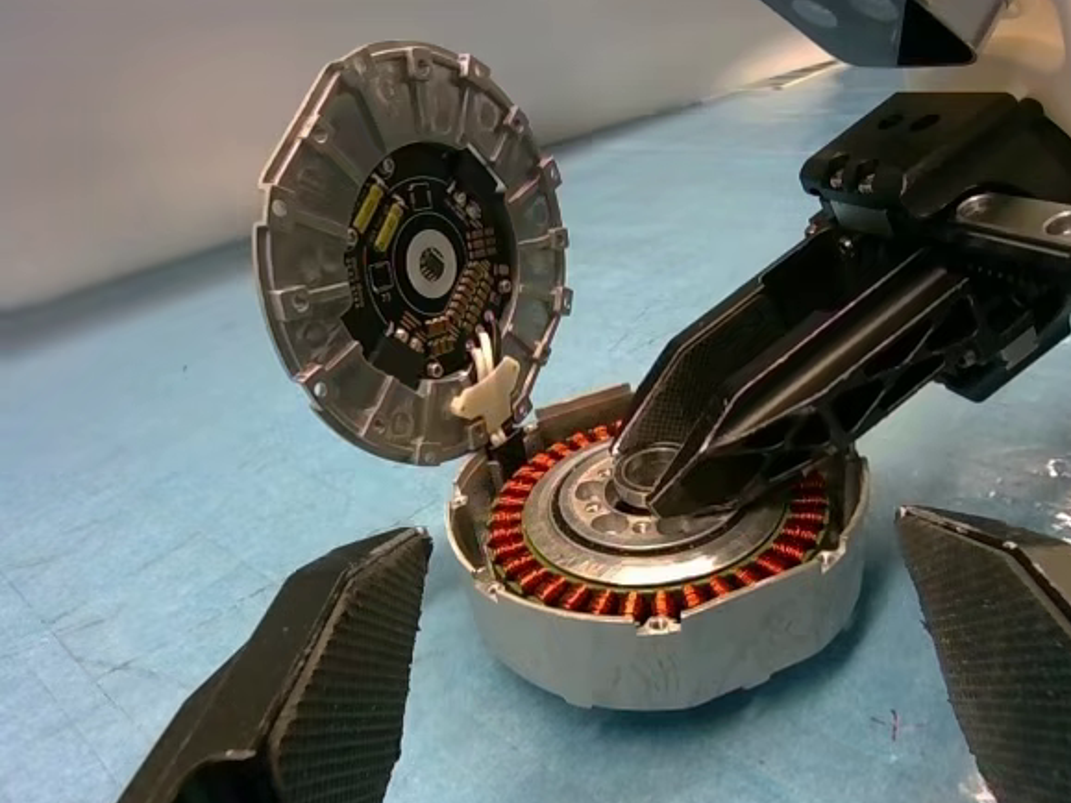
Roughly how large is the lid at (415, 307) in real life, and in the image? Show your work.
Actual size: about 8.7 cm
Edges: (392, 44), (429, 462)
Apparent size = sqrt((429 - 392)^2 + (462 - 44)^2) = 420 px
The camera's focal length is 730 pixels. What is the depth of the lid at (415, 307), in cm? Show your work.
Distance = focal length * actual size / apparent size = 730 * 8.7 / 420 = 15.1 cm
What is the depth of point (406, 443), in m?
0.16
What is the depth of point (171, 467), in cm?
26.5
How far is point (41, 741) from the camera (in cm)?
16.3
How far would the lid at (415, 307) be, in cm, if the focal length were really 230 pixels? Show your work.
Distance = focal length * actual size / apparent size = 230 * 8.7 / 420 = 4.8 cm
